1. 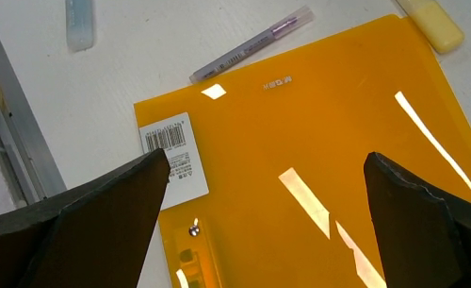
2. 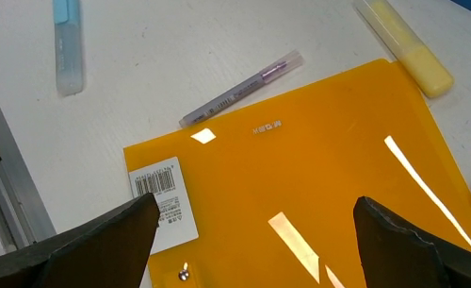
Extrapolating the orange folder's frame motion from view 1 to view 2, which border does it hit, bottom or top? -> bottom
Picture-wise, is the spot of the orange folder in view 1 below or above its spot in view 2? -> above
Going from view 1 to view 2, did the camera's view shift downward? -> no
